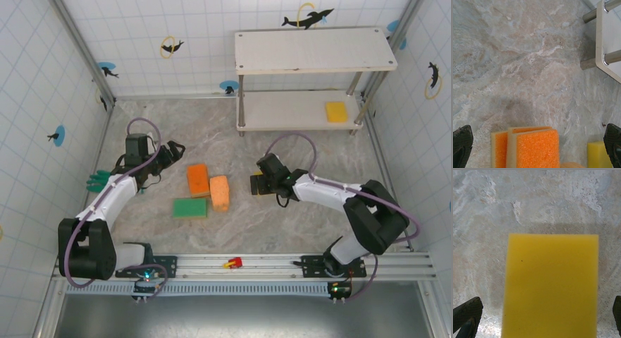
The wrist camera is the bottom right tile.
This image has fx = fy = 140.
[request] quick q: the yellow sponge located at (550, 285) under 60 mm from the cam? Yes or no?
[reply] no
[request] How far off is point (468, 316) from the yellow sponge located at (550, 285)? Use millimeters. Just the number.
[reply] 55
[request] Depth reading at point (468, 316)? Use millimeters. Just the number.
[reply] 82
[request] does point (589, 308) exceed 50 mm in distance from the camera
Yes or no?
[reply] yes
